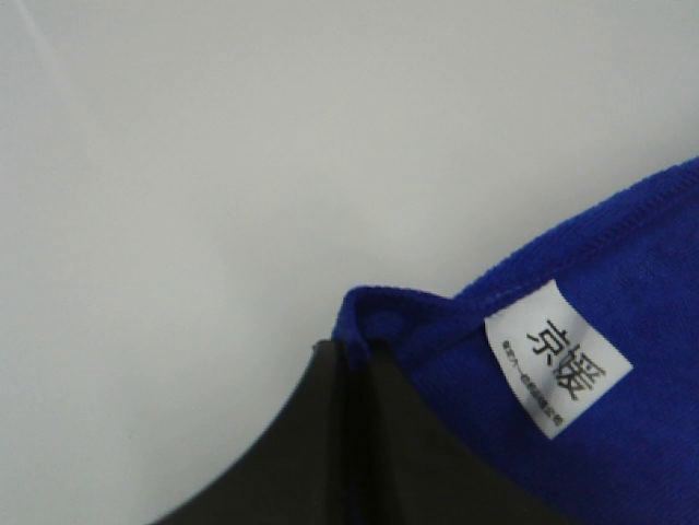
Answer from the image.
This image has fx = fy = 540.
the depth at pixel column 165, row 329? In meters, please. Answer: 0.246 m
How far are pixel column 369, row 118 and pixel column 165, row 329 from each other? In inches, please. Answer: 6.2 in
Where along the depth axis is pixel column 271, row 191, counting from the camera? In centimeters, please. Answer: 28.7 cm
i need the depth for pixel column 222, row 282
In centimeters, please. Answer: 25.7 cm
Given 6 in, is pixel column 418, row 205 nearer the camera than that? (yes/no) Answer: No
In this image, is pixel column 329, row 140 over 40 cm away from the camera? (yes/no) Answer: No
